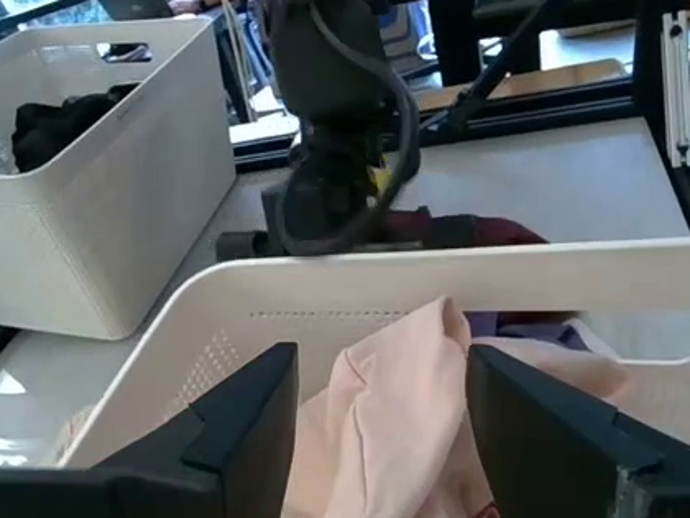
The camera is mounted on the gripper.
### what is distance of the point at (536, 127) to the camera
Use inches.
25.8 in

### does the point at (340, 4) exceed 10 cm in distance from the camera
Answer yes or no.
Yes

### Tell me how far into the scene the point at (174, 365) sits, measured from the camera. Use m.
0.207 m

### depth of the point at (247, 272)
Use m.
0.220 m

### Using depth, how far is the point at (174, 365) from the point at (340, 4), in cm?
19.3 cm

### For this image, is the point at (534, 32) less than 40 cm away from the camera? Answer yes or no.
No

